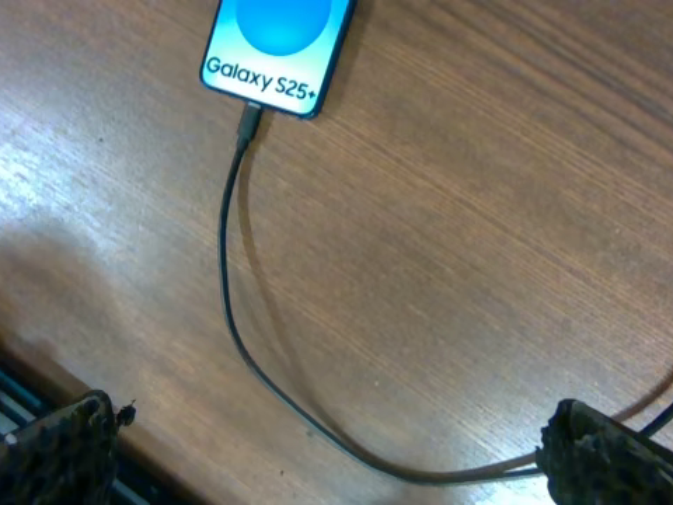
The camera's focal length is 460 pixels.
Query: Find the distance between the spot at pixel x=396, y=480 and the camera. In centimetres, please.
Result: Its depth is about 26.7 centimetres.
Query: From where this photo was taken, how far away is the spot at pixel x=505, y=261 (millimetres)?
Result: Estimated at 245 millimetres.
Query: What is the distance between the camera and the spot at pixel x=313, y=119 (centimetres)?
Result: It's roughly 26.0 centimetres from the lens.
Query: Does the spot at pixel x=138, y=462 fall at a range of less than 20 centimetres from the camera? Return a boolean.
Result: false
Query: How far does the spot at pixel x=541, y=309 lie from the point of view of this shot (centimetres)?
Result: About 24.3 centimetres from the camera.
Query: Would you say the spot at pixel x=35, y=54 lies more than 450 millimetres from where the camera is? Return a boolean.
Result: false
